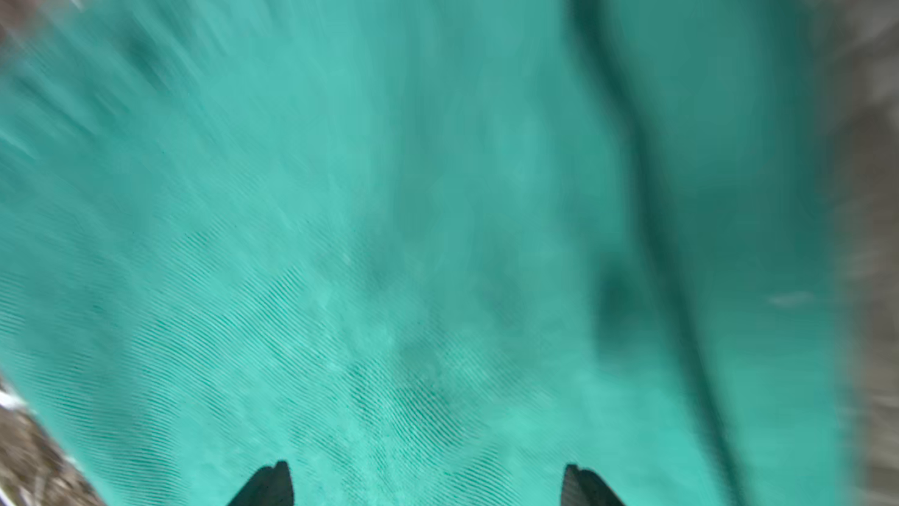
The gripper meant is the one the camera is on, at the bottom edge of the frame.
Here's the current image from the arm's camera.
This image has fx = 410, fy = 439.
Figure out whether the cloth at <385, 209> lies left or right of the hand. left
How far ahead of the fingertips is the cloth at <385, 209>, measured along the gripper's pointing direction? 51 mm
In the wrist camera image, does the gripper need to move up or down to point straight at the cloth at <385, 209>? up
